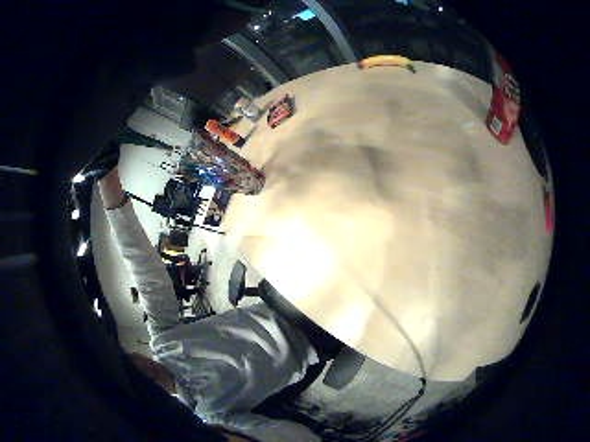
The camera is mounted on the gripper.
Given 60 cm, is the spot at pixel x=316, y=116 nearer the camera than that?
yep

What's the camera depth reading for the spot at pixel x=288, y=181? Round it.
approximately 31 cm

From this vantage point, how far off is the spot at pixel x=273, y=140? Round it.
approximately 40 cm

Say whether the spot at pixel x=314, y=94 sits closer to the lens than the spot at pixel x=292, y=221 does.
nope

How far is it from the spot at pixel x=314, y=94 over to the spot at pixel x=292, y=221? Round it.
approximately 38 cm

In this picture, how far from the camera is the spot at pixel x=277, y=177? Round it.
approximately 34 cm

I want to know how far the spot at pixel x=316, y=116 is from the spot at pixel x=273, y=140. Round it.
approximately 14 cm

